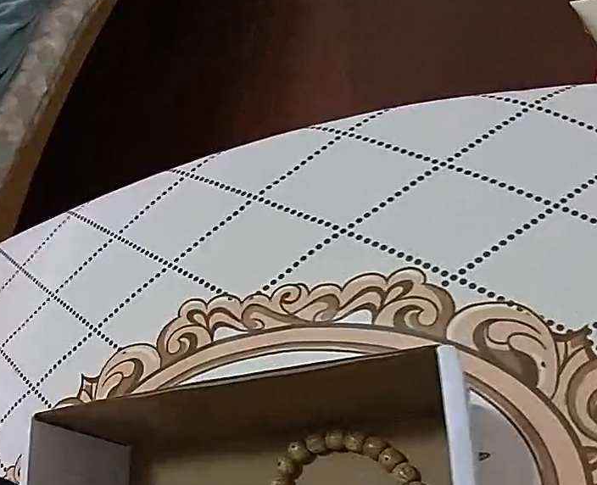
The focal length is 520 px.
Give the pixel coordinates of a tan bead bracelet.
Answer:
[409, 482]

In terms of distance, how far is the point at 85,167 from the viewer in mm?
1247

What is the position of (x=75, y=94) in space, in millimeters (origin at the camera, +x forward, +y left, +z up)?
(1501, 687, 498)

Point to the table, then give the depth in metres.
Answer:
[426, 210], 0.257 metres

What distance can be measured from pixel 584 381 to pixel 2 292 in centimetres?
41.0

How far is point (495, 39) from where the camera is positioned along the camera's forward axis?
0.961m

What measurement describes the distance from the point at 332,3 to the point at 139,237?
1.088m

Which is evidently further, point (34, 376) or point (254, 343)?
point (34, 376)

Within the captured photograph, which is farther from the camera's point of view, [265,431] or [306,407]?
[265,431]

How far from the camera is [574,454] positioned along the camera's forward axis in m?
0.172

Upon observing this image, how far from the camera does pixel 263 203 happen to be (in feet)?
0.992

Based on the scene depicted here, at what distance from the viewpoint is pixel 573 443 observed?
175mm

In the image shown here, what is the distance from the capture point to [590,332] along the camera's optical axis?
19.5 centimetres

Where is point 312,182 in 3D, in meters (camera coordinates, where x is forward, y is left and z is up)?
(0.296, -0.008, 0.034)

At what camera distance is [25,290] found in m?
0.366

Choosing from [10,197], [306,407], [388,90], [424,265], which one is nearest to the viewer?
[306,407]

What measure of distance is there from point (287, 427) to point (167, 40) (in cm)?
145.9

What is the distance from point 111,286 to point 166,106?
1.005 meters

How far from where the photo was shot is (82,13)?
2.557 feet
